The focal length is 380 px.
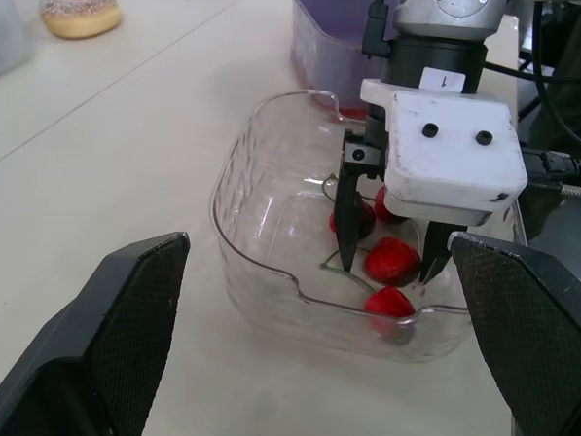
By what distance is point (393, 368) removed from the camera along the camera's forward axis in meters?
0.208

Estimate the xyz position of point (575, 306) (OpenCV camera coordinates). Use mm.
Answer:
(47, 15, 63)

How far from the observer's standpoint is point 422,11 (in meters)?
0.165

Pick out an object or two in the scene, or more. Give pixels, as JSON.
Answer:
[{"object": "bowl", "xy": [255, 265]}]

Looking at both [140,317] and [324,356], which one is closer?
[140,317]

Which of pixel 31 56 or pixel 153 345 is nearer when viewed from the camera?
pixel 153 345

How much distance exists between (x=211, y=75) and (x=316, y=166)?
17.4cm

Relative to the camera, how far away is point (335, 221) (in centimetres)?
23.7

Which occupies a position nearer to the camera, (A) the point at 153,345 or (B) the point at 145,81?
(A) the point at 153,345

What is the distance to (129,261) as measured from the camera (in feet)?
0.242

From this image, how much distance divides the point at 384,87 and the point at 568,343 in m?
0.134

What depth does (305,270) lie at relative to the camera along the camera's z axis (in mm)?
245

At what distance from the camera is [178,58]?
16.54 inches

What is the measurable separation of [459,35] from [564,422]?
15.5cm

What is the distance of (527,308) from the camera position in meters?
0.071

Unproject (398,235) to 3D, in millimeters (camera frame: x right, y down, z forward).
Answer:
(76, 12, 270)

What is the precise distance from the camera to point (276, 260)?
24.8 centimetres

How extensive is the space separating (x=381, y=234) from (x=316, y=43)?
0.578ft
